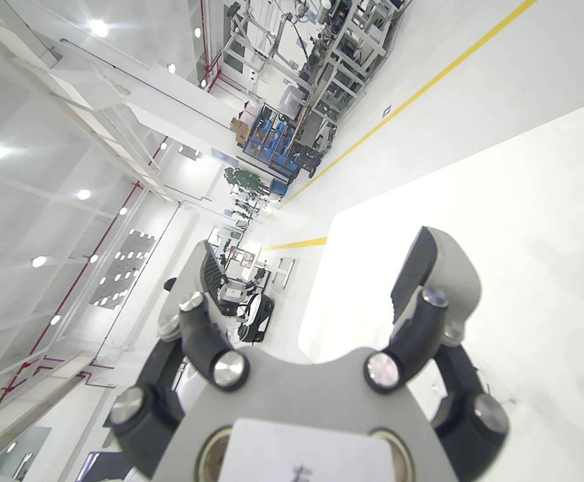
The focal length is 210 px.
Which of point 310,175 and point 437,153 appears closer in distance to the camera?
point 437,153

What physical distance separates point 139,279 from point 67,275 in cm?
148.7

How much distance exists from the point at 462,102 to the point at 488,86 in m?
0.156

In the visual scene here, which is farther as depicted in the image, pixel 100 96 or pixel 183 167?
pixel 183 167

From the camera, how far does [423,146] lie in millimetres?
1636

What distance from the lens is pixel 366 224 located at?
72.3cm

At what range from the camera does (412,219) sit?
54.2 centimetres

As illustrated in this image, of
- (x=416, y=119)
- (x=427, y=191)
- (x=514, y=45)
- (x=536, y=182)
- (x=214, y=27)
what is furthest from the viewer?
(x=214, y=27)

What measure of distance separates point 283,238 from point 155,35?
4972 millimetres

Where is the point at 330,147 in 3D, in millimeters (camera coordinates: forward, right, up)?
(3835, 393, 1472)

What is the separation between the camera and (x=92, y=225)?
17.986 feet

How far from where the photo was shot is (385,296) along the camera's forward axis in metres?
0.518

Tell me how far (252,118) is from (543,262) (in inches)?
215.99

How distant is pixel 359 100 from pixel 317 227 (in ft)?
7.472

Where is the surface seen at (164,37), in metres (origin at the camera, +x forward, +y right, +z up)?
(4.418, -3.146, 4.082)

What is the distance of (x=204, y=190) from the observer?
701.9 centimetres

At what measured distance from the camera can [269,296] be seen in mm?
3593

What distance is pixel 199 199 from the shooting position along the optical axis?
6980 mm

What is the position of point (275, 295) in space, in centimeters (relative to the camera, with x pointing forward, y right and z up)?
(333.4, -55.7, -115.4)

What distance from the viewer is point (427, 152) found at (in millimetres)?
1569

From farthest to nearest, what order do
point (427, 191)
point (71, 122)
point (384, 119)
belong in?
point (71, 122) > point (384, 119) > point (427, 191)

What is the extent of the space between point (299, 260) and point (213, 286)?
9.849 ft

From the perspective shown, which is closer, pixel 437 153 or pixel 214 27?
pixel 437 153
